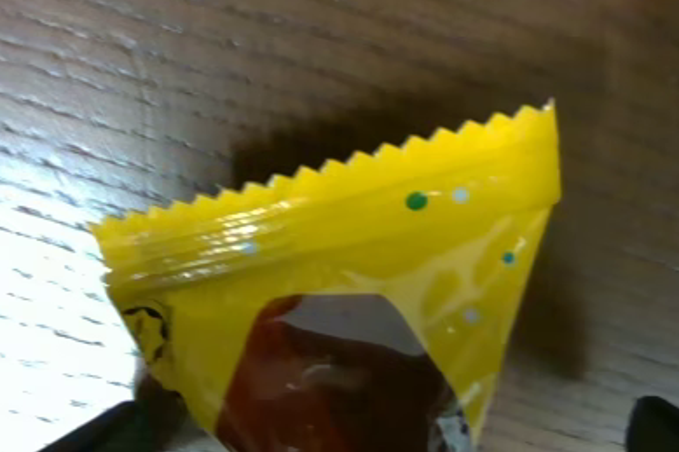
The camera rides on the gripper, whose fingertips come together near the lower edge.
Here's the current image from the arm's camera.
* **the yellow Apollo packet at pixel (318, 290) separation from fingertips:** 4.2 centimeters
